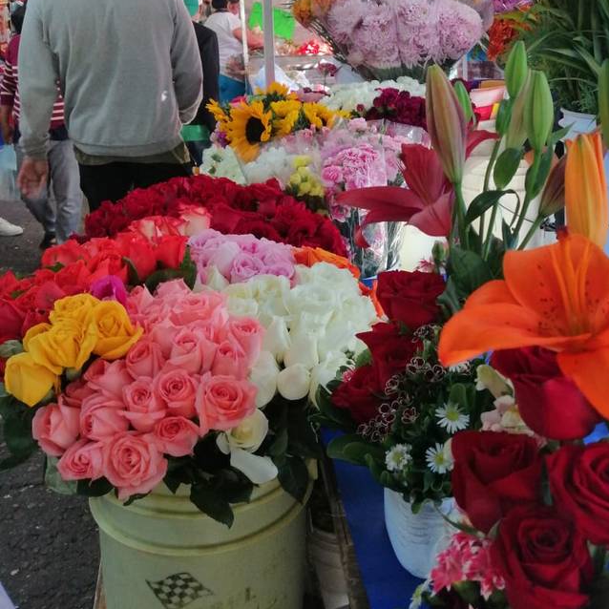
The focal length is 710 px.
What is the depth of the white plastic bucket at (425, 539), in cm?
67.0
